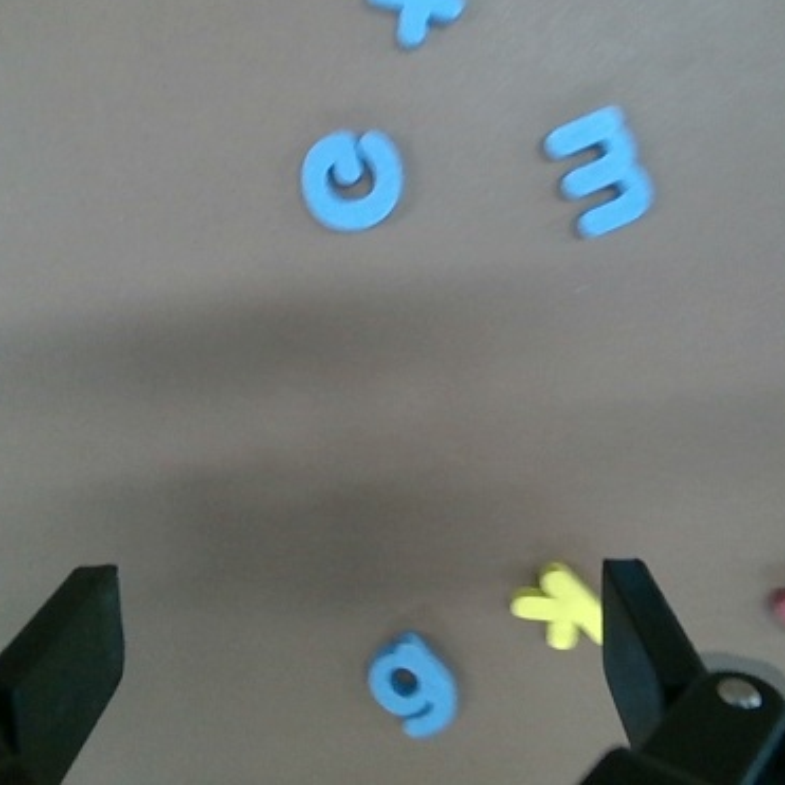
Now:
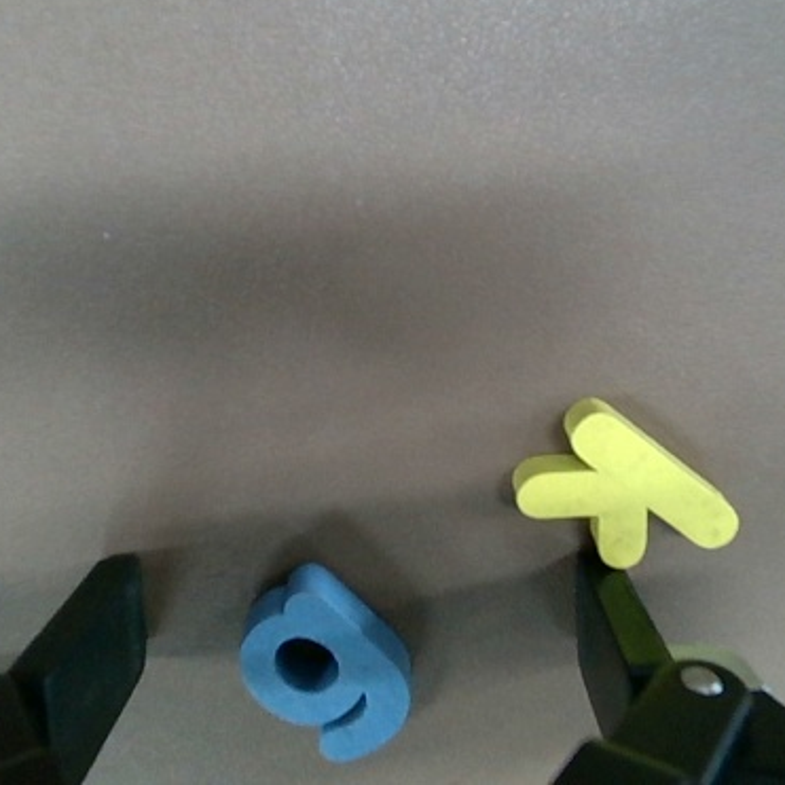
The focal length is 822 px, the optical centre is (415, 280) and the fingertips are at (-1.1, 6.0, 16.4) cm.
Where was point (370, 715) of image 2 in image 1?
[433, 713]
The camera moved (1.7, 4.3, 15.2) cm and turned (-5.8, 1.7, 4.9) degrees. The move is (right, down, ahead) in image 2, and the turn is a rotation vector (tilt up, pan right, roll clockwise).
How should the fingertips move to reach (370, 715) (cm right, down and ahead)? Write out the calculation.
Match in image 1: (433, 713)
Lens distortion: small
With the camera's turn undone = (433, 713) rotated by (5.8, -1.7, -4.9) degrees = (440, 610)
Shift in y = 610 − 715 = -105 px
Pixels from centre = 610 − 280 = 330 px
Depth = (focal length × move down − pixels from centre × move ahead) / shift = (822 × 4.3 − 330 × 15.2) / (-105) = (3534.6 − 5016) / (-105) = -1481.4 / (-105) = 14.1 cm
Right of the camera = (x − centre x) × depth / focal length = (370 − 415) × 14.1 / 822 = -0.8 cm
Down from the camera = (y − centre y) × depth / focal length = (715 − 280) × 14.1 / 822 = 7.5 cm
From the fingertips = (right, down, depth) − fingertips = (-0.8, 7.5, 14.1) − (-1.1, 6.0, 16.4) = (0.3, 1.5, -2.3) cm
Would closing now pinch that exact spot? maybe
